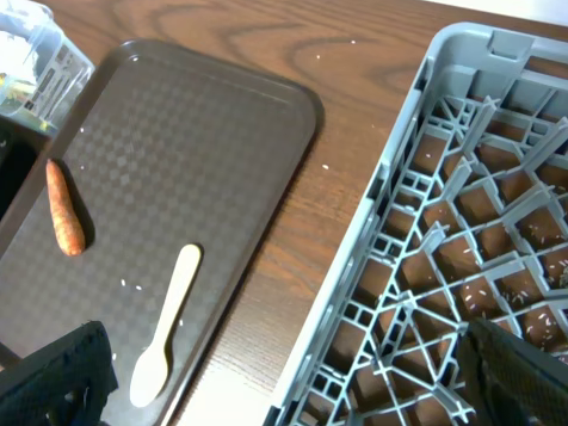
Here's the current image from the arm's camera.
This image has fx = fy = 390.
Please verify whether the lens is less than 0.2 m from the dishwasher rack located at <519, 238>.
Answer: No
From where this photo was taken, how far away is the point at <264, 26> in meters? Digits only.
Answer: 0.467
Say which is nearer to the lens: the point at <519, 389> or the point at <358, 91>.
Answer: point at <519, 389>
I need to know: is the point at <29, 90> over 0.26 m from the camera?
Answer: Yes
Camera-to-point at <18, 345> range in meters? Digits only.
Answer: 0.422
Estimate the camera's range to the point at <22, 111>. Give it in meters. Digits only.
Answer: 0.429
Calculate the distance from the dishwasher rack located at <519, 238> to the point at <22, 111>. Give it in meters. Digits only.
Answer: 0.525
